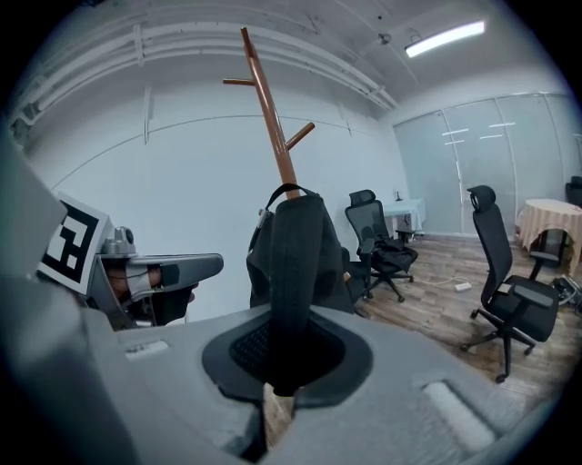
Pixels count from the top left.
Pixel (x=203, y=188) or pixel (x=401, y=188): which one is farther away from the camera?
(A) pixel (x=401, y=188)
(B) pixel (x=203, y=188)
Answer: (A)
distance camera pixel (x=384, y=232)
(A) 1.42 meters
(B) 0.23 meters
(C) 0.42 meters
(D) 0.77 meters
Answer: (A)
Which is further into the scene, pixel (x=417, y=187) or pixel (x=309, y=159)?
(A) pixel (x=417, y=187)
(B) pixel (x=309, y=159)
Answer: (A)
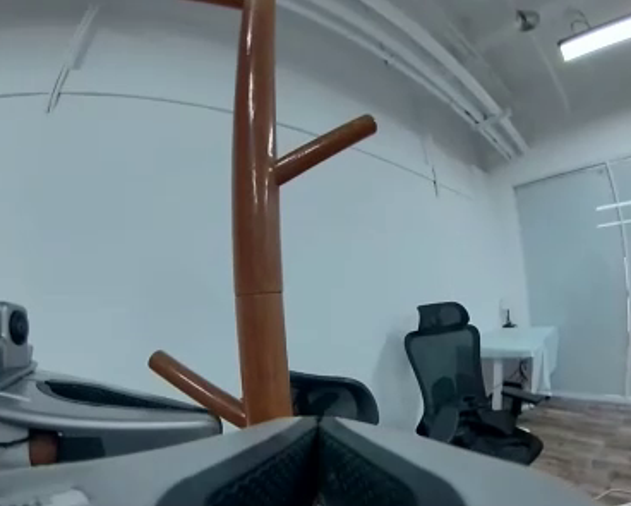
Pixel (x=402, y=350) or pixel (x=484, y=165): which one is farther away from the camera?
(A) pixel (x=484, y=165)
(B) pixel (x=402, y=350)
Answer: (A)
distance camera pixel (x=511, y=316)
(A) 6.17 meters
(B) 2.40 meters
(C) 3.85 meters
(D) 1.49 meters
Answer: (B)
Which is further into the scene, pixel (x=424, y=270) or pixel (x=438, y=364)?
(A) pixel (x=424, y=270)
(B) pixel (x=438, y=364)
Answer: (A)
